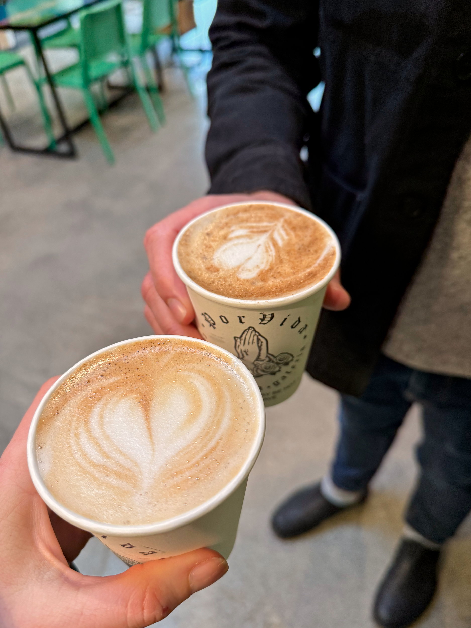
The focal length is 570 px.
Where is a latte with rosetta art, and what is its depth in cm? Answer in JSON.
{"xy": [147, 431], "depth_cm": 22.3}
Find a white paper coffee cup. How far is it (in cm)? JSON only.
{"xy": [174, 529], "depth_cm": 19.9}
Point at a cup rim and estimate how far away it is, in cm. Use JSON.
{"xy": [158, 524], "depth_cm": 19.5}
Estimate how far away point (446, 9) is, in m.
0.25
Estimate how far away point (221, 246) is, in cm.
28.4
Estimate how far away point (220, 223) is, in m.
0.29
